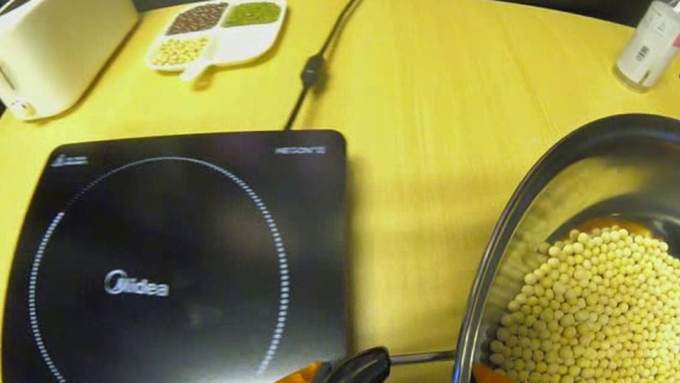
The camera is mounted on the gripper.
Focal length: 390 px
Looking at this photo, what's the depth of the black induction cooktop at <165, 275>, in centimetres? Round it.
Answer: 21 cm.
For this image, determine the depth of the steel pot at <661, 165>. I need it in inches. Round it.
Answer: 6 in.
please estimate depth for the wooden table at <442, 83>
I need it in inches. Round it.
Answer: 14 in.
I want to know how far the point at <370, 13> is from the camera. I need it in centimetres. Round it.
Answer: 42 cm.
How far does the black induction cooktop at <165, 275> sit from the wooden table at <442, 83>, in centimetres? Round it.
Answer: 30 cm.
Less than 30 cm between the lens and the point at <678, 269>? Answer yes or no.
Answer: Yes.
